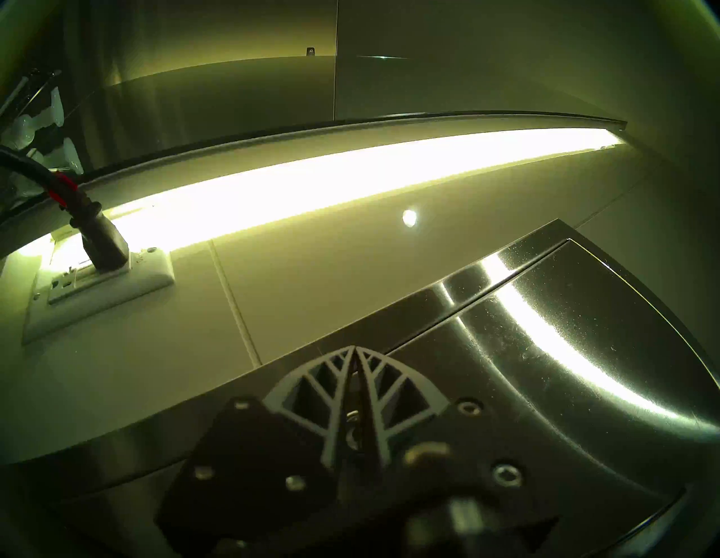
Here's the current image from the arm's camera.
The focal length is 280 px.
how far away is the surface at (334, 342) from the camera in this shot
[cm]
The surface at (334, 342) sits about 14.8 centimeters away.

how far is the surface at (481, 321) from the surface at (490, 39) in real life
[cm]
Around 156.1 centimeters.

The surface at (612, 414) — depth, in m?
Approximately 0.122 meters.

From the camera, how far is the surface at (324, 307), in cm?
I'd say 16.8 centimeters.

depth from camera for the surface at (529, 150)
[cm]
The surface at (529, 150) sits about 40.2 centimeters away.

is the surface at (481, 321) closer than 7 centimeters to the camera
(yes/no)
No

